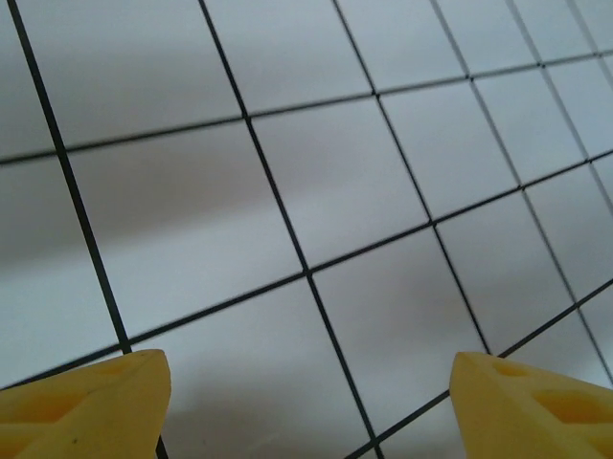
Determine whether the spot at (289, 209) is positioned farther from the camera than the spot at (516, 239). Answer yes or no. no
What's the camera's distance to the spot at (493, 190) in cm? 28.9 cm
Which is more close to camera, the spot at (396, 393) or the spot at (124, 342)? the spot at (124, 342)
Depth to the spot at (109, 196), please. Report lengths in cm. 19.0 cm
What's the depth to the spot at (110, 149) in cm? 19.5 cm
